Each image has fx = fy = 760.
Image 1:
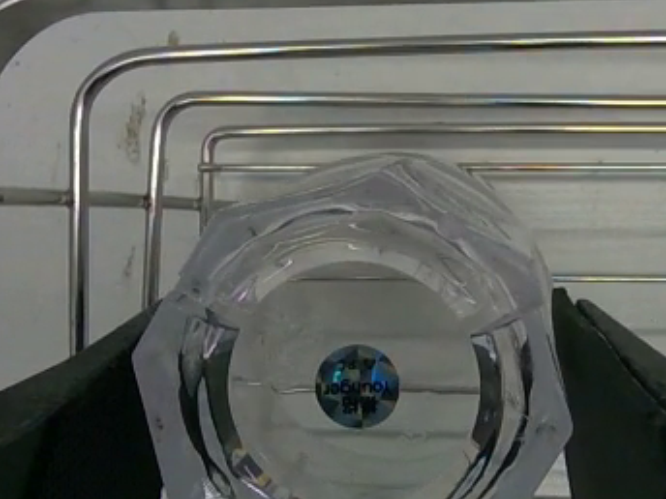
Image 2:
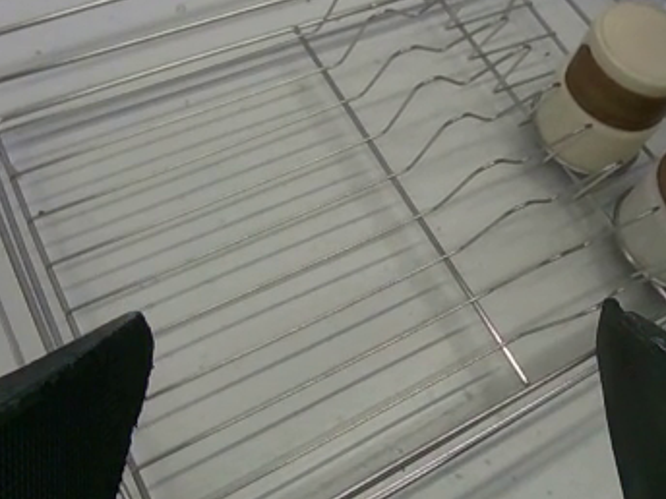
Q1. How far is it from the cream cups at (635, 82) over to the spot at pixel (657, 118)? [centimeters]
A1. 3.8 cm

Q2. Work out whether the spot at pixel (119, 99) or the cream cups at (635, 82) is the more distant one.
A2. the spot at pixel (119, 99)

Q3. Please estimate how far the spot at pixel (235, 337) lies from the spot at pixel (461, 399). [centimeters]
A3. 12.8 cm

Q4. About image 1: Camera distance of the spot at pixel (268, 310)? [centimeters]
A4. 12.3 cm

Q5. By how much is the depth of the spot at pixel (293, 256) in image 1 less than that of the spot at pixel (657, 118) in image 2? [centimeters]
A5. 29.6 cm

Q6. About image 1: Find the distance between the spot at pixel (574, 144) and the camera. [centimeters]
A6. 21.9 cm

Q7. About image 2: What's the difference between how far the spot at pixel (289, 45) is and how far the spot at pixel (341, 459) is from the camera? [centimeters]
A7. 12.8 cm

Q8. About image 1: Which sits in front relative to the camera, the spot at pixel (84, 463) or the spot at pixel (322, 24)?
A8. the spot at pixel (84, 463)

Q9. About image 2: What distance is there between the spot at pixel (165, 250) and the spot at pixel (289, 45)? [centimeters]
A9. 17.4 cm

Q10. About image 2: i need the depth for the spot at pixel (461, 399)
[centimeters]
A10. 41.2 cm

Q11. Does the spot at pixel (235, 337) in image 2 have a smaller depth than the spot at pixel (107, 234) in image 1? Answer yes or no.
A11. no

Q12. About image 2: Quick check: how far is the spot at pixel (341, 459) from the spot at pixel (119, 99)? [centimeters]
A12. 26.3 cm

